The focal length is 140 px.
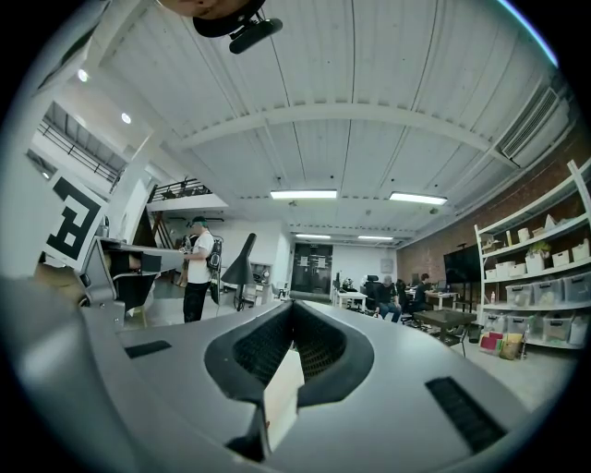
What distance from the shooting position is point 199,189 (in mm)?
4303

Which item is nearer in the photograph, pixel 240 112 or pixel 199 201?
pixel 240 112

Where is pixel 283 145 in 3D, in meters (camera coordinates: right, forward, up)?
(-0.171, 1.827, 1.302)

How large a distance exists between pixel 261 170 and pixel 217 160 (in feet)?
2.796

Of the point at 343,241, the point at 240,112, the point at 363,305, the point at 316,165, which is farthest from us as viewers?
the point at 343,241

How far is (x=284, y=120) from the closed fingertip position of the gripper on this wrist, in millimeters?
1764

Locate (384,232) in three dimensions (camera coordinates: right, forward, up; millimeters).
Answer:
(3009, 4238, 73)

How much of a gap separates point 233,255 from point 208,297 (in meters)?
1.679

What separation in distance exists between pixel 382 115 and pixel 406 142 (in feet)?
2.225

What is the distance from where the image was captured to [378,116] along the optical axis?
1056 millimetres

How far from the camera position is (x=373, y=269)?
456.6 centimetres

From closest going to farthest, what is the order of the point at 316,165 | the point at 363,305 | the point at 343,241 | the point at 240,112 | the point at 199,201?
the point at 240,112, the point at 316,165, the point at 363,305, the point at 199,201, the point at 343,241

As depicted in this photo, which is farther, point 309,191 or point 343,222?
point 343,222

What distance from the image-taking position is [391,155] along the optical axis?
1.649 m

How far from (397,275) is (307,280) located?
3558mm

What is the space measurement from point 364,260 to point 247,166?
467.2 cm

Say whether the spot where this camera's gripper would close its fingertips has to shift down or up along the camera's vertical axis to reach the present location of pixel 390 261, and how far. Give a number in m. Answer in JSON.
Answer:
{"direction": "down", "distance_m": 0.974}

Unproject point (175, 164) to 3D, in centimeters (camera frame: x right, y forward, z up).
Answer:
(-450.2, 393.8, 262.0)

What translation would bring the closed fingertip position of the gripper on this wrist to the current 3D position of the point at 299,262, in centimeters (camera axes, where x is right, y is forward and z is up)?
(15.2, 488.0, -97.9)

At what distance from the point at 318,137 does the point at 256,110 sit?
33.88 inches

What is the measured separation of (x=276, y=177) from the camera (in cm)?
255.9

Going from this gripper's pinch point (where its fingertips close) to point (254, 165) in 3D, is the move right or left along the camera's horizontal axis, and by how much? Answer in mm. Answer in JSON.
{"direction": "left", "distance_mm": 729}

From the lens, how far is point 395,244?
185.73 inches

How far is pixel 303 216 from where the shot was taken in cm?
410.5

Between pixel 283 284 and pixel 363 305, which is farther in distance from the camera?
pixel 283 284

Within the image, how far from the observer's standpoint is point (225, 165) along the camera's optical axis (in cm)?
231.1

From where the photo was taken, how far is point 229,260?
4.106m
